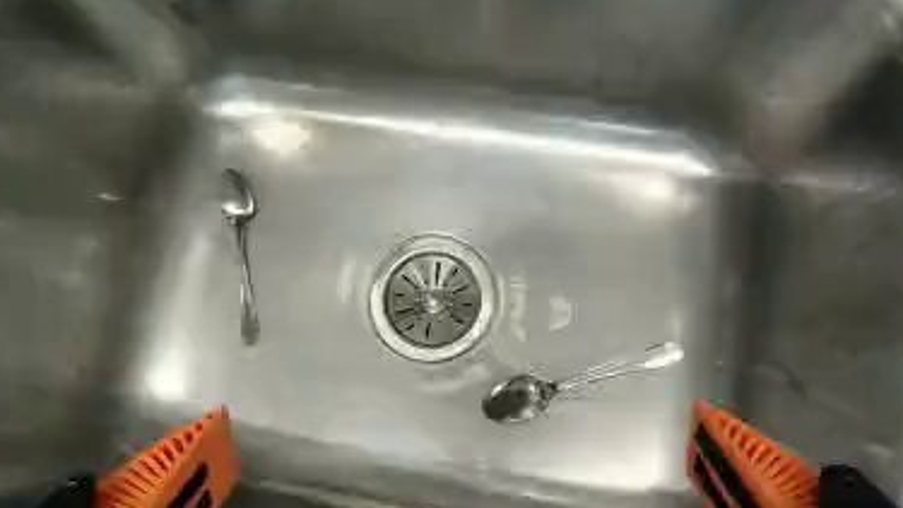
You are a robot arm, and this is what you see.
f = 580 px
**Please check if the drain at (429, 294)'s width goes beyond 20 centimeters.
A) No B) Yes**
A) No

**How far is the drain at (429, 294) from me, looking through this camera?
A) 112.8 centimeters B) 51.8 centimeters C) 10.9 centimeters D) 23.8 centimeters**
B) 51.8 centimeters

